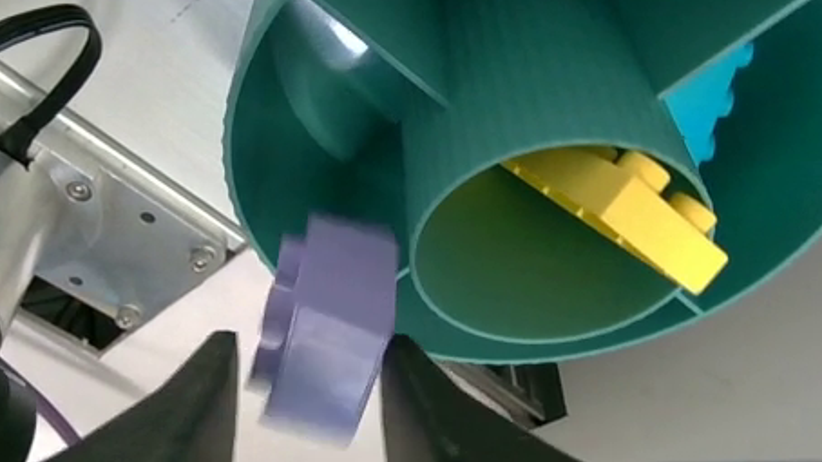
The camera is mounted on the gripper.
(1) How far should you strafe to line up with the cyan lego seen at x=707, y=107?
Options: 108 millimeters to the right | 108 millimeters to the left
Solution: 108 millimeters to the right
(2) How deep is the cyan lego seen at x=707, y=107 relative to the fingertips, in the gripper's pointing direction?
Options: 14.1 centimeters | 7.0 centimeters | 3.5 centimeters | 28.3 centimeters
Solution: 7.0 centimeters
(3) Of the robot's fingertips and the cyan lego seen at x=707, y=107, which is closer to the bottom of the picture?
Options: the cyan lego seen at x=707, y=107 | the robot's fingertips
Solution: the robot's fingertips
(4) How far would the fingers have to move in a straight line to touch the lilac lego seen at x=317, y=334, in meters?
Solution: 0.017 meters.
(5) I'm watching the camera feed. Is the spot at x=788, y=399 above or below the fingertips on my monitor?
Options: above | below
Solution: below
